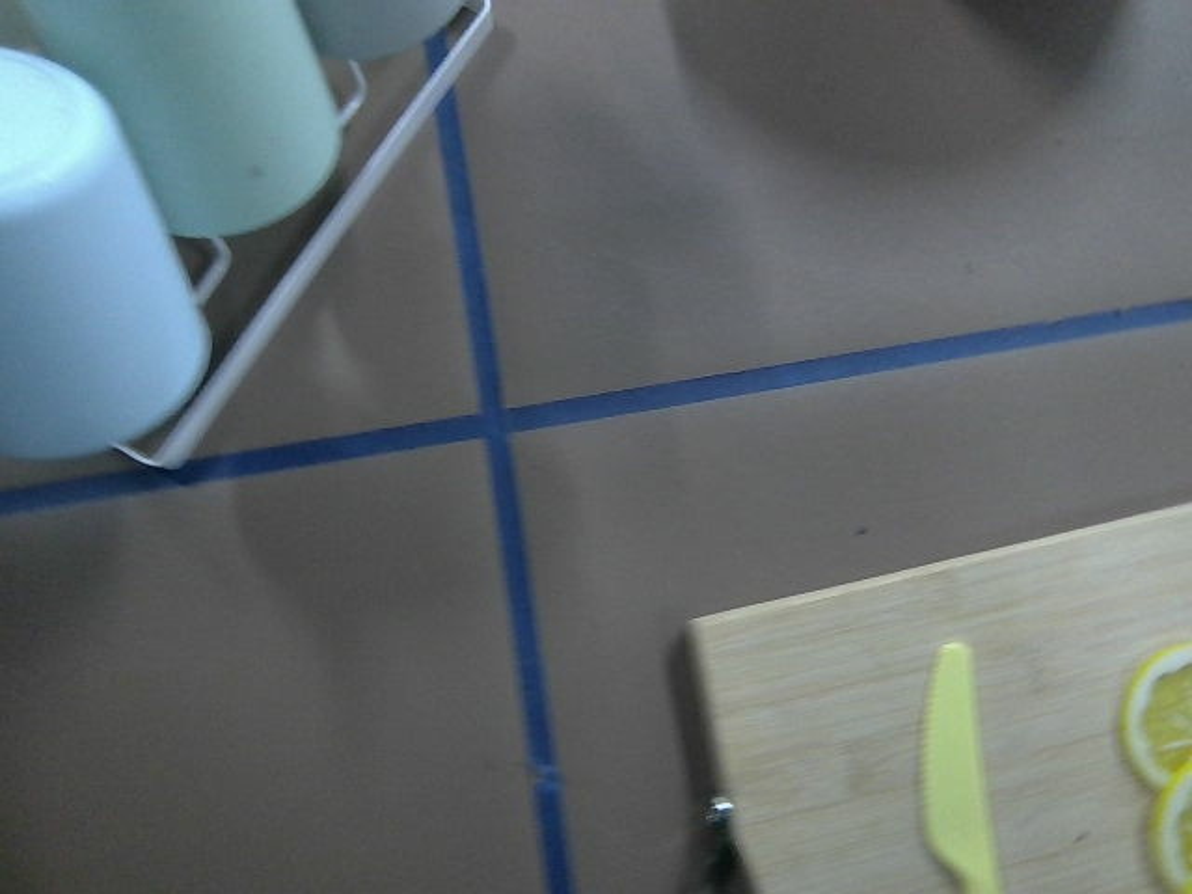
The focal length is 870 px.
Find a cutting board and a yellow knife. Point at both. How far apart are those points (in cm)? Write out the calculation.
Cutting board: pixel (812, 680), depth ~ 31.6 cm
Yellow knife: pixel (958, 824), depth ~ 30.8 cm
Difference across the image ~ 7.0 cm
Depth difference = 31.6 - 30.8 = 0.8 cm
Distance = sqrt(difference across the image**2 + depth difference**2) = sqrt(7.0**2 + 0.8**2) = 7.0 cm
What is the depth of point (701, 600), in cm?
33.3
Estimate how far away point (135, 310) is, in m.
0.224
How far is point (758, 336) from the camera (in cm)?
35.4
